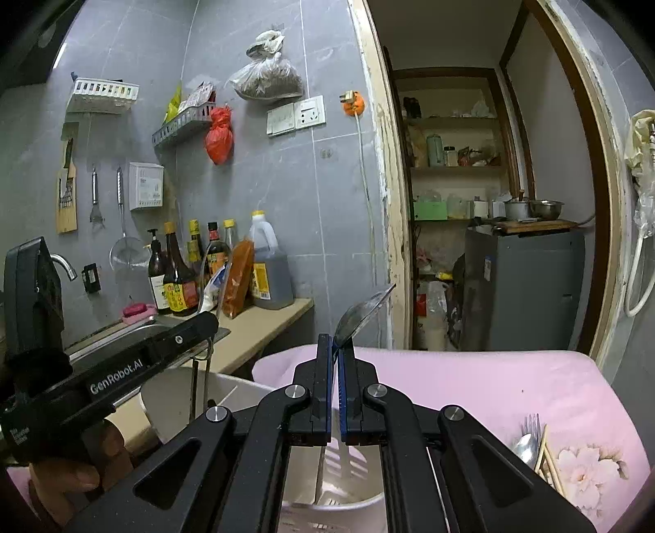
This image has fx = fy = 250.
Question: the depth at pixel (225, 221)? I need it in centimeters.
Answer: 69.5 centimeters

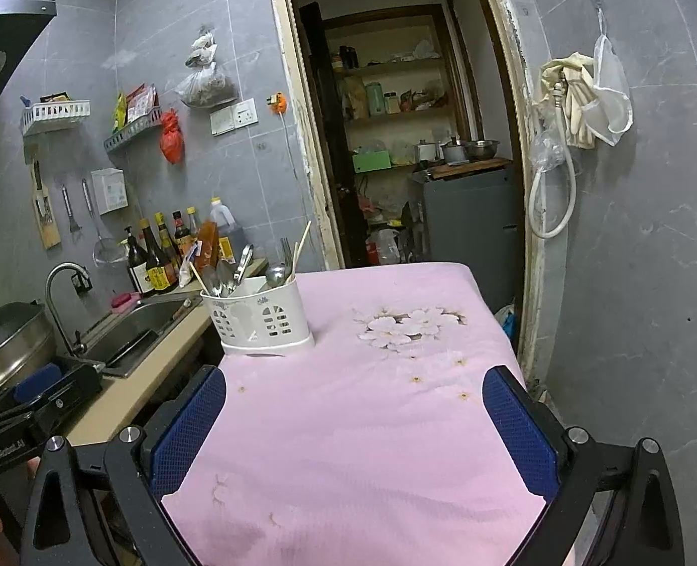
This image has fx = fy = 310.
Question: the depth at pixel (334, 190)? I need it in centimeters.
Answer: 106.5 centimeters

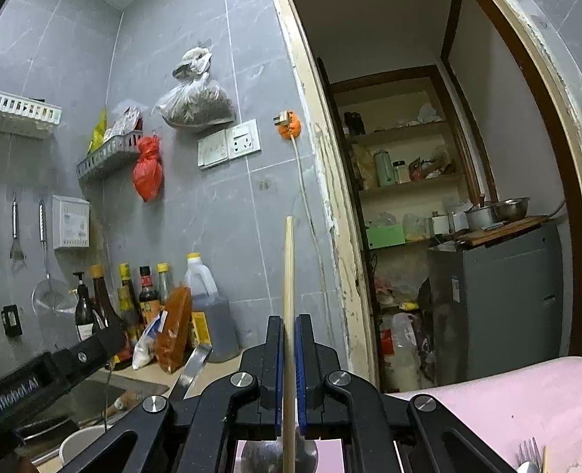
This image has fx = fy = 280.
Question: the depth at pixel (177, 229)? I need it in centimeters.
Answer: 71.7 centimeters

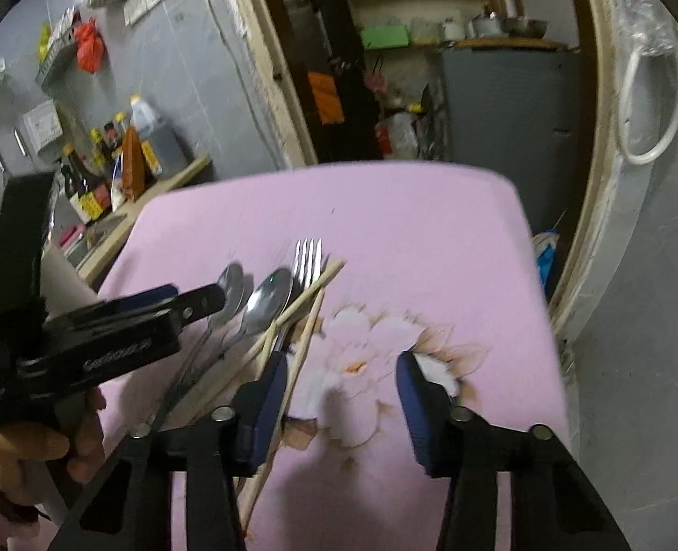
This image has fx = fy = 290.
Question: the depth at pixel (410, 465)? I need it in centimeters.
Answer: 11.1 centimeters

